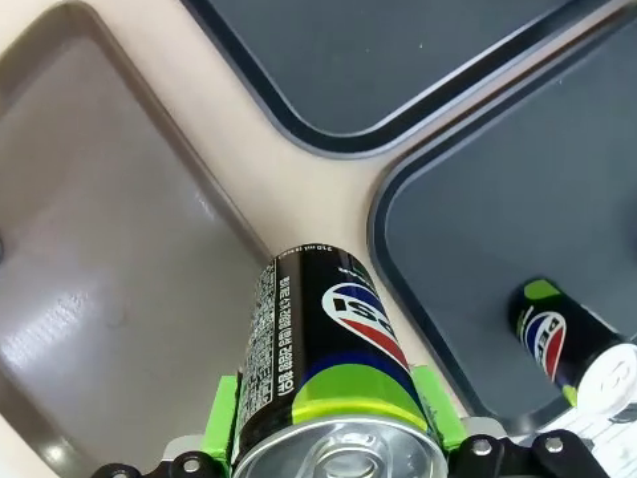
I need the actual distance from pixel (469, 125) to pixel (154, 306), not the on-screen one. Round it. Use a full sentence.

The vector from pixel (469, 125) to pixel (154, 306) has a length of 26 cm.

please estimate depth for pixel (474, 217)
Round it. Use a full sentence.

From where the picture was taken, pixel (474, 217) is about 33 cm away.

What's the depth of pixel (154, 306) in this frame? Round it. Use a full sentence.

From where the picture was taken, pixel (154, 306) is about 34 cm away.

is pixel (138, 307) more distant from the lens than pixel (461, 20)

Yes.

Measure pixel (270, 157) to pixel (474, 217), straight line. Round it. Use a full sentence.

The segment joining pixel (270, 157) and pixel (474, 217) has a length of 15 cm.

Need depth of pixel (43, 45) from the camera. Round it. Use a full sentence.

From the viewpoint of this photo, pixel (43, 45) is 27 cm away.

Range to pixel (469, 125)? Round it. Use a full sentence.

The camera is separated from pixel (469, 125) by 31 cm.

